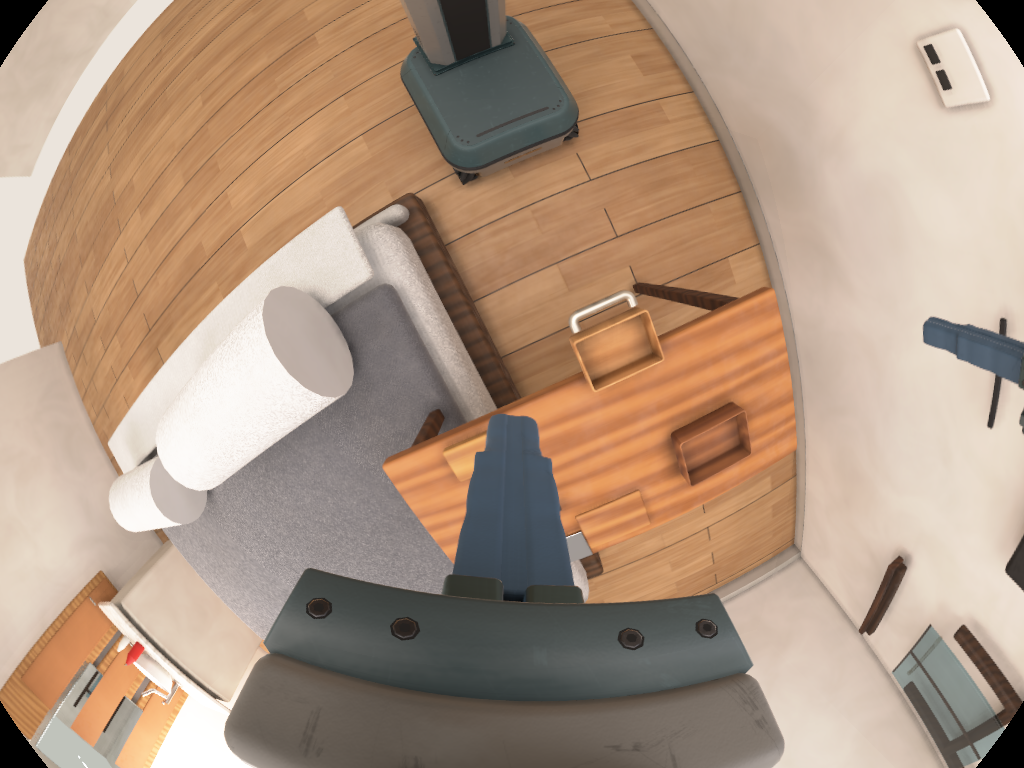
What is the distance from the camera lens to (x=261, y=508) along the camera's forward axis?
1.08 metres

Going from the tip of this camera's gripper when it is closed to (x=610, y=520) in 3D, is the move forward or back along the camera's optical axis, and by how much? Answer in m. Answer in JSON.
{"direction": "forward", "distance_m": 0.530}

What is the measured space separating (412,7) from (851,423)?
2032 mm

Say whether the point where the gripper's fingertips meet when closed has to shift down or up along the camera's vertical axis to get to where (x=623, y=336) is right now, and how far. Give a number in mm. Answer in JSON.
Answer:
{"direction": "up", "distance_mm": 102}

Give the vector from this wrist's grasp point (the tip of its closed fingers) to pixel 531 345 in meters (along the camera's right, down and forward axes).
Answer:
(0.075, -0.170, 1.219)

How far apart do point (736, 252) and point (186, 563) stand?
382.7 cm

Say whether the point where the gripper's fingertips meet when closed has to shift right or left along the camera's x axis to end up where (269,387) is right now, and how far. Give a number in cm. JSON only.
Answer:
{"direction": "left", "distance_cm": 49.2}

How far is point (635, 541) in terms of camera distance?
1697 millimetres

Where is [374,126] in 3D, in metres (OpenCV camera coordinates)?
(-0.542, -1.015, 1.108)

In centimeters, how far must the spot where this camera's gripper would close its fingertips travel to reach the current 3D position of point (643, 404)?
51.8

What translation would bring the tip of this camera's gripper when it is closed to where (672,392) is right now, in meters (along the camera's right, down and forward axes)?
(0.293, -0.006, 0.453)

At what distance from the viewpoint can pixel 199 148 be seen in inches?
41.51

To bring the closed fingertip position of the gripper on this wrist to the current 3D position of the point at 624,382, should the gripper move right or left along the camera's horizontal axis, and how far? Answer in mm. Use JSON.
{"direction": "right", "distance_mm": 196}

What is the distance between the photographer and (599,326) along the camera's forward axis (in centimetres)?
55.8

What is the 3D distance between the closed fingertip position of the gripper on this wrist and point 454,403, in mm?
822

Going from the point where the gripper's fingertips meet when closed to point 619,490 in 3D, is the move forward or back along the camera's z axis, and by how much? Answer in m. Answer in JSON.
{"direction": "forward", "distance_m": 0.516}

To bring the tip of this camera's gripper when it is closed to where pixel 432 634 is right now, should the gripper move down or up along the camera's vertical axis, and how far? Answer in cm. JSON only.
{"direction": "down", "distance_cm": 1.7}

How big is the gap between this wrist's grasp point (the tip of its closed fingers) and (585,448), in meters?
0.51

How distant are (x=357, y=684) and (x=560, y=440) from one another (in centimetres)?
62.5

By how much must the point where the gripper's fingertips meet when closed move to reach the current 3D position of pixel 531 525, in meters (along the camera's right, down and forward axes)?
(0.005, 0.015, -0.076)
